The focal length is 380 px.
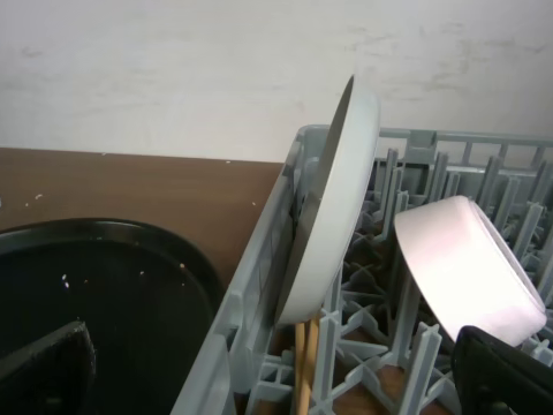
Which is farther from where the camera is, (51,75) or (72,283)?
(51,75)

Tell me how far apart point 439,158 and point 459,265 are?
27.7 centimetres

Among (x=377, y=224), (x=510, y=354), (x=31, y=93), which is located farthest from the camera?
(x=31, y=93)

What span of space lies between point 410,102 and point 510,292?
0.414 m

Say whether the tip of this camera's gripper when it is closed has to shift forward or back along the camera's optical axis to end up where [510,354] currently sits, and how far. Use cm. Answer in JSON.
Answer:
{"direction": "back", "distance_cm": 1.8}

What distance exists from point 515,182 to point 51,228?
0.545 metres

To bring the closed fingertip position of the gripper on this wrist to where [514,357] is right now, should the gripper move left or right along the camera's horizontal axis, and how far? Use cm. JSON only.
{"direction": "right", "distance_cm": 5.0}

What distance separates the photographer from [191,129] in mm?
641

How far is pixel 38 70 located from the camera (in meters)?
0.630

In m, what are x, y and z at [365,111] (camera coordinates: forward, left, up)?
(0.207, -0.049, 0.053)

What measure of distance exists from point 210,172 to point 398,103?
0.314 metres

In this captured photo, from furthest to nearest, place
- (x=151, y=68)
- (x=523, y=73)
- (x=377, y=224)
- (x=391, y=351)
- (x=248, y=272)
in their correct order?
(x=151, y=68), (x=523, y=73), (x=377, y=224), (x=391, y=351), (x=248, y=272)

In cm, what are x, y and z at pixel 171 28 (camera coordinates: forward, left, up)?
(56.6, 16.2, 27.5)

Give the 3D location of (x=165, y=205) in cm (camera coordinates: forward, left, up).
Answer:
(51.5, 15.4, 0.2)

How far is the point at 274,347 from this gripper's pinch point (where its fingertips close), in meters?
0.211

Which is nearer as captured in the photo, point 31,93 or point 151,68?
point 151,68

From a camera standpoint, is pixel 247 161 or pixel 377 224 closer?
pixel 377 224

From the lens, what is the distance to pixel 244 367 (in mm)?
227

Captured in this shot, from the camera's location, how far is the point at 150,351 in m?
0.297

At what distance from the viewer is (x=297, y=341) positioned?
0.923 ft

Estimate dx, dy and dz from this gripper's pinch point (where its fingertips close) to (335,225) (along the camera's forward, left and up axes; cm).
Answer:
(9.5, -3.2, 2.6)

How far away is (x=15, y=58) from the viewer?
0.626 metres

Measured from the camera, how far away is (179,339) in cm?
30.7

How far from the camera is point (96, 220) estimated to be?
16.86 inches

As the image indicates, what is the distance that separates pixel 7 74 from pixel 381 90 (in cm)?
64.2

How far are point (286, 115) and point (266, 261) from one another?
0.383 meters

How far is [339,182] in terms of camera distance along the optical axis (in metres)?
0.190
